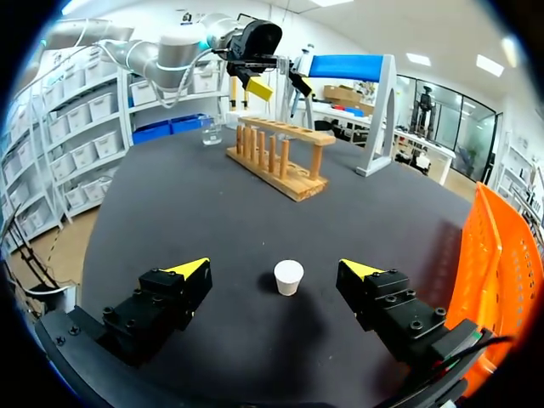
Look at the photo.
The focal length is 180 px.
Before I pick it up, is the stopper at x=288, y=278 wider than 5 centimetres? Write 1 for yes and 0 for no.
0
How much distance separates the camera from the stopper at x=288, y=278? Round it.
12 centimetres
